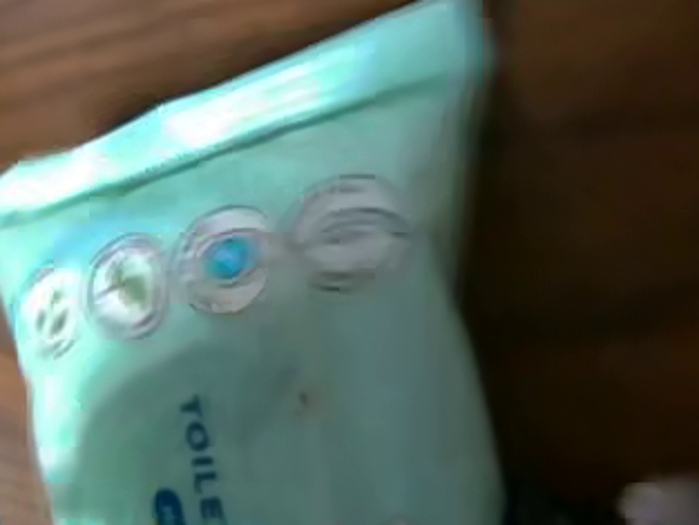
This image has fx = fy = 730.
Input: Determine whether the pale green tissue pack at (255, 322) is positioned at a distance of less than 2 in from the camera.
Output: nope
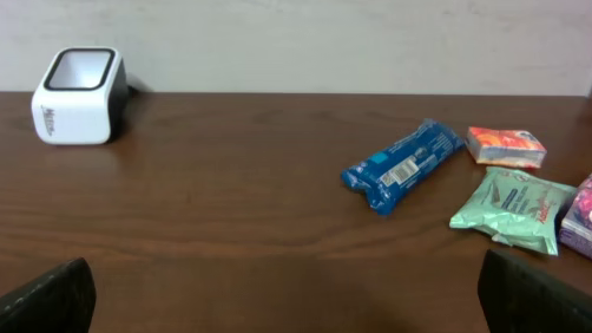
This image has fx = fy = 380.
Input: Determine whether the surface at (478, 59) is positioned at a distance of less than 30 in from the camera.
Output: yep
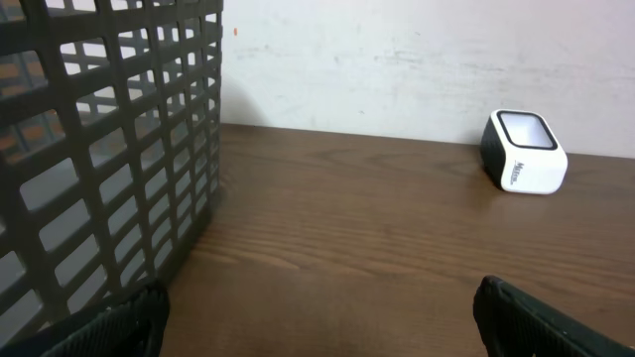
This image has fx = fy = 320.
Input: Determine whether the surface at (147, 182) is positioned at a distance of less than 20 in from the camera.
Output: yep
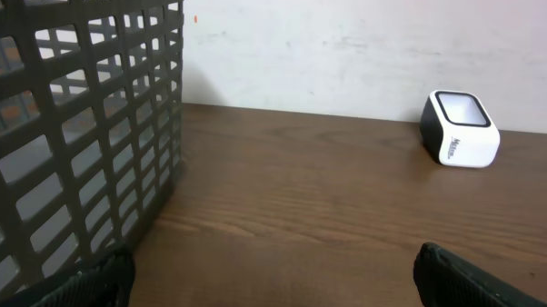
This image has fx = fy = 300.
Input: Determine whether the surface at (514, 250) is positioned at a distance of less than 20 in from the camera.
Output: yep
